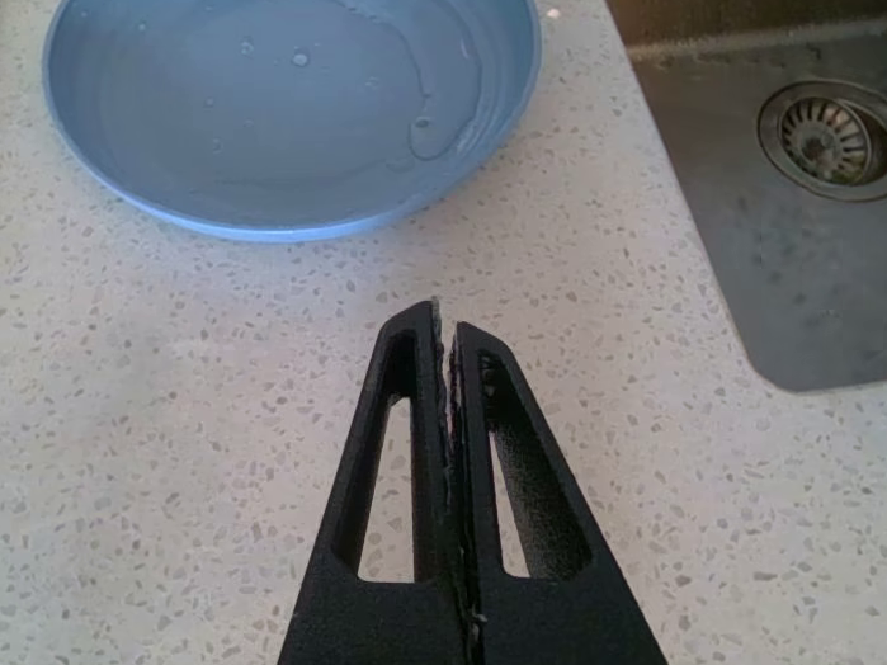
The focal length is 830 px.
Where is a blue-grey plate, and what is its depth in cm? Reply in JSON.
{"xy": [296, 41], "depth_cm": 37.7}
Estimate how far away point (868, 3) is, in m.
0.657
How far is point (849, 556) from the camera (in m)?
0.267
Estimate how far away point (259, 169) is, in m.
0.343
